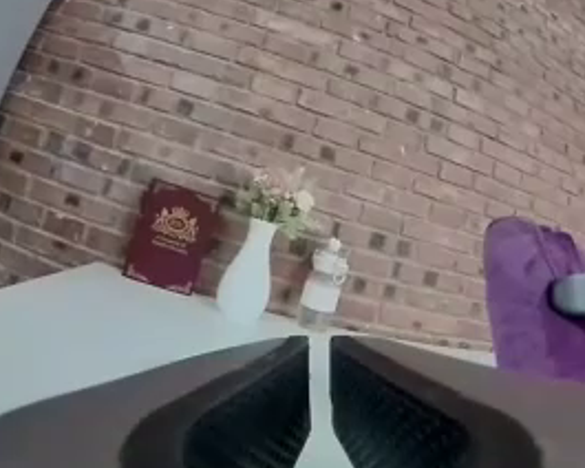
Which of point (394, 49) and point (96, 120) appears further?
point (394, 49)

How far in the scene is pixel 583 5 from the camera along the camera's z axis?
36.80 inches

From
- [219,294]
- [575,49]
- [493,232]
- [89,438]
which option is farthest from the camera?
[575,49]

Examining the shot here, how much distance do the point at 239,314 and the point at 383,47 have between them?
77.7 centimetres

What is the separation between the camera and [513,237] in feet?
0.757

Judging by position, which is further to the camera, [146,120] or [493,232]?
[146,120]

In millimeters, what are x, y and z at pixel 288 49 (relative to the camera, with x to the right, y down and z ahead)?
(-16, -473, 774)

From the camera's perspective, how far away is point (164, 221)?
2.333ft

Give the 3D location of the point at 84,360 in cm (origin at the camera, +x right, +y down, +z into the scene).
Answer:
(-23.3, 15.0, 34.8)

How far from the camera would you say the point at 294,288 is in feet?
2.673

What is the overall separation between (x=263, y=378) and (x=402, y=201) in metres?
0.821

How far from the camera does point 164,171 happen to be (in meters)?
0.753

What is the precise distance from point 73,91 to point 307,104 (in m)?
0.596

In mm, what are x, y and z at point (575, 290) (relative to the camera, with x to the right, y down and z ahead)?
(187, 46, 184)

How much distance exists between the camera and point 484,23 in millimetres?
856

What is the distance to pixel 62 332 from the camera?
0.385 meters

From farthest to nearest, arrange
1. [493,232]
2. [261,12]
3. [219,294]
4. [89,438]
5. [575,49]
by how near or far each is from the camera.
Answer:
1. [575,49]
2. [261,12]
3. [219,294]
4. [493,232]
5. [89,438]

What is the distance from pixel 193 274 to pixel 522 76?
3.829 feet

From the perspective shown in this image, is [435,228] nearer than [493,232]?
No

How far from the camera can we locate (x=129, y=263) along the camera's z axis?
0.702 meters

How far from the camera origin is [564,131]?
0.926 meters

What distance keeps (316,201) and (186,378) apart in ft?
2.429

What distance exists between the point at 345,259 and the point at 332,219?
0.113 m
